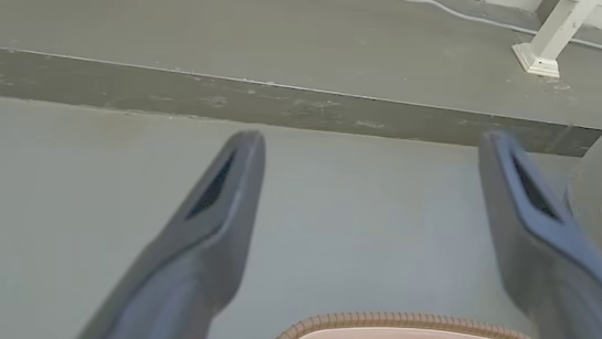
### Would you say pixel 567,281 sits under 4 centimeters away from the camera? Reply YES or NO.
NO

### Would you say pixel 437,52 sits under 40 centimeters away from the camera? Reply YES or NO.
NO

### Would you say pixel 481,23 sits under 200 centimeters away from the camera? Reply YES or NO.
YES

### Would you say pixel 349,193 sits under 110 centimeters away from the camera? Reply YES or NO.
YES

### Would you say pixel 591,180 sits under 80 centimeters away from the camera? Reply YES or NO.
YES

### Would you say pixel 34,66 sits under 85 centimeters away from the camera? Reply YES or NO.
YES

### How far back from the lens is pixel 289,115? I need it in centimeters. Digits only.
70

